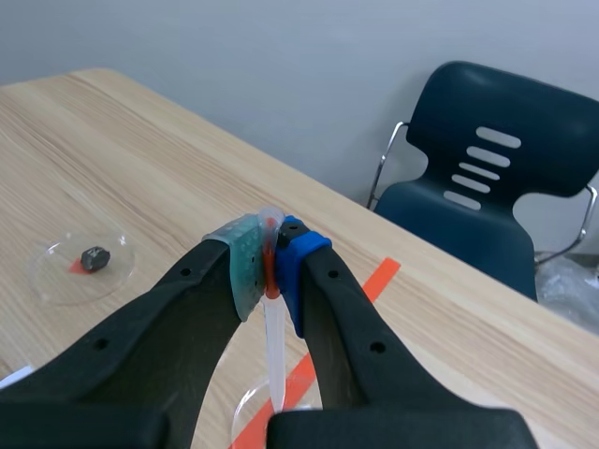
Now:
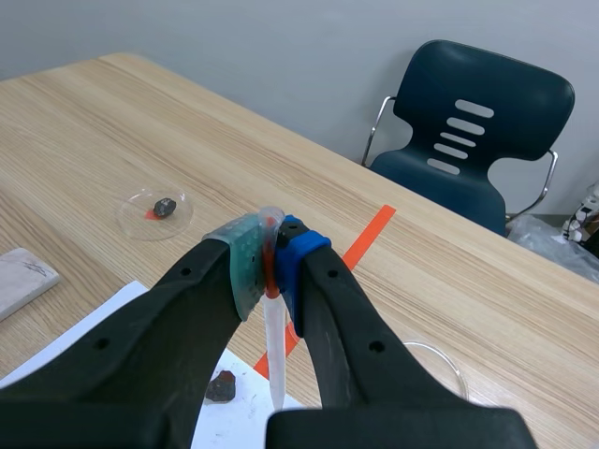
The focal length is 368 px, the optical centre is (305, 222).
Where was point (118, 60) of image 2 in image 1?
[92, 76]
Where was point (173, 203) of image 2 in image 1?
[105, 253]
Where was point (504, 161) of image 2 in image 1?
[533, 196]
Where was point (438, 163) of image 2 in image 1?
[456, 196]
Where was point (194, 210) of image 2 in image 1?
[135, 262]
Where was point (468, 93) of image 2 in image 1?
[491, 119]
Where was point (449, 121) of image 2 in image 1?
[470, 150]
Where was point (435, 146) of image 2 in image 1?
[453, 177]
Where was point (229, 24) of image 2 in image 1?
[227, 42]
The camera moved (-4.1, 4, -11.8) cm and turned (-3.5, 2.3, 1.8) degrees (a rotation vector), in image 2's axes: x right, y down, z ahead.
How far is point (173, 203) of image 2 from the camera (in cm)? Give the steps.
In image 1: (105, 253)
Lens distortion: small
Corrected for the turn = (105, 253) rotated by (3.5, -2.3, -1.8) degrees = (87, 238)
Shift in x = 87 − 173 = -86 px
Pixels from centre = 87 − 305 = -218 px
Depth = (focal length × move right − pixels from centre × move ahead) / shift = (368 × (-4.1) − (-218) × (-11.8)) / (-86) = (-1508.8 − 2572.4) / (-86) = -4081.2 / (-86) = 47.5 cm
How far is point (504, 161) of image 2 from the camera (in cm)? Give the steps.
In image 1: (533, 196)
Lens distortion: small
Corrected for the turn = (533, 196) rotated by (3.5, -2.3, -1.8) degrees = (513, 167)
Shift in x = 513 − 504 = 9 px, too small to triangulate
Estimated depth ≈ 139.8 cm
